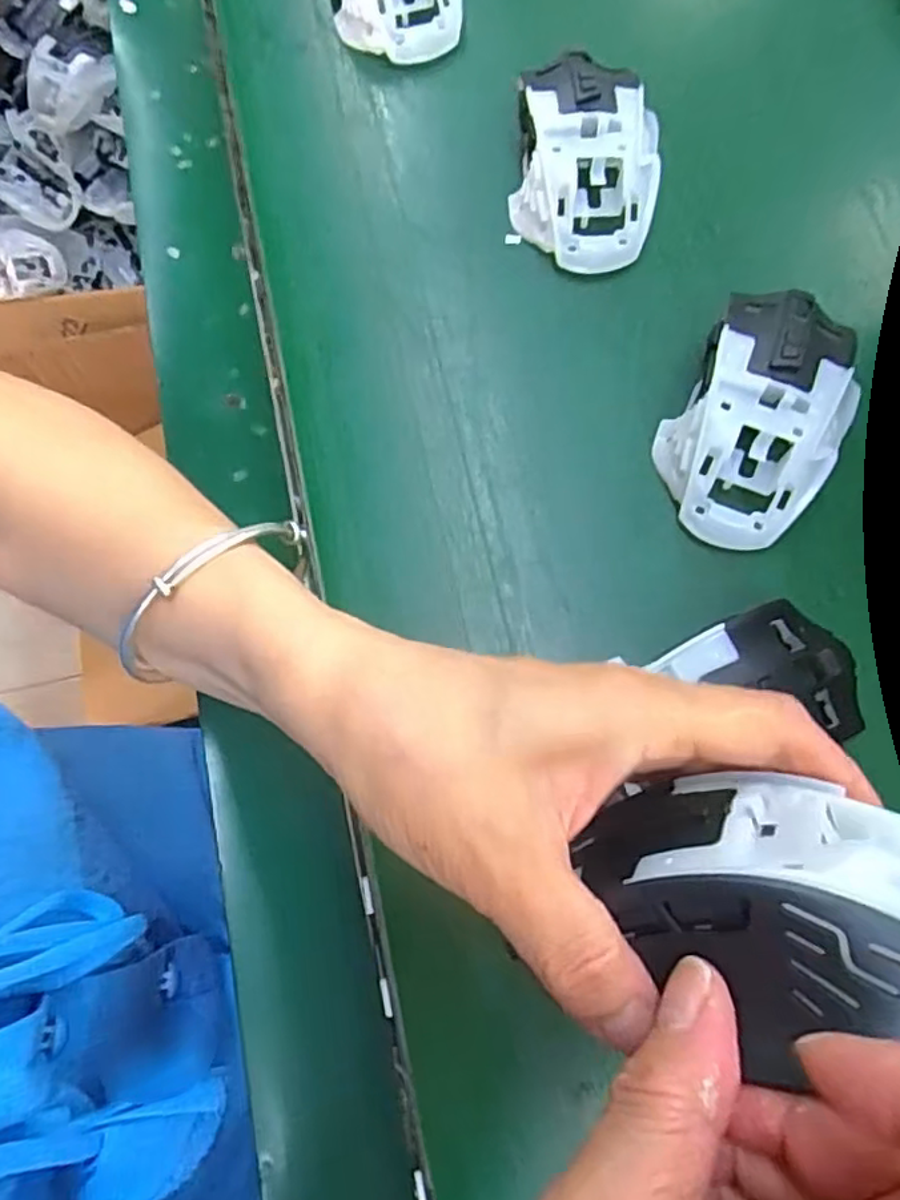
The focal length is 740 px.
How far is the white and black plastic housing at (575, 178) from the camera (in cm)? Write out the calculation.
Edge pixels: (583, 52), (583, 276)
Actual size ≈ 10.6 cm
Size in pixels = 276 - 52 = 224 px
Depth = focal length * actual size / size in pixels = 740 * 10.6 / 224 = 35.0 cm
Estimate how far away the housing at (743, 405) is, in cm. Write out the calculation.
Edge pixels: (819, 304), (690, 535)
Actual size ≈ 10.8 cm
Size in pixels = sqrt((819 - 690)^2 + (535 - 304)^2) = 265 px
Depth = focal length * actual size / size in pixels = 740 * 10.8 / 265 = 30.2 cm
